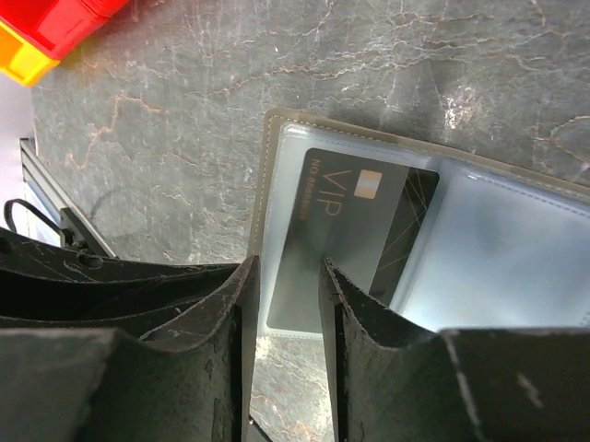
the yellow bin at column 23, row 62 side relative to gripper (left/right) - left
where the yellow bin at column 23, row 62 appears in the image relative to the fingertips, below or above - above
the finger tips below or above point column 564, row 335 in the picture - above
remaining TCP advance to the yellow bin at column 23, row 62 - 11 in
